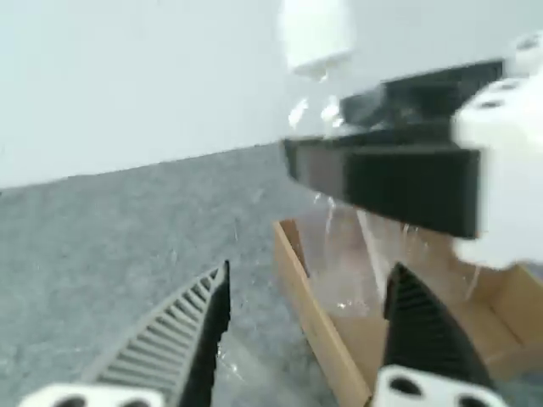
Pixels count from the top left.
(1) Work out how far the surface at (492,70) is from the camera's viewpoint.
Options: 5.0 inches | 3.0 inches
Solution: 5.0 inches
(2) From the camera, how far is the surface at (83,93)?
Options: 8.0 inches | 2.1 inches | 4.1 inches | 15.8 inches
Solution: 15.8 inches
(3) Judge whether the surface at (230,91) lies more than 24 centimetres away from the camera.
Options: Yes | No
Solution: Yes
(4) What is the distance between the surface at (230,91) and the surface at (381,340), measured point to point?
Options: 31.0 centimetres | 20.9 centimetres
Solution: 31.0 centimetres
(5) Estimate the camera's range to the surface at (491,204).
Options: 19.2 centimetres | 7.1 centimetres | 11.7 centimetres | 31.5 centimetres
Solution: 7.1 centimetres
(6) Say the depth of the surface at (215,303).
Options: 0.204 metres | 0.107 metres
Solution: 0.107 metres
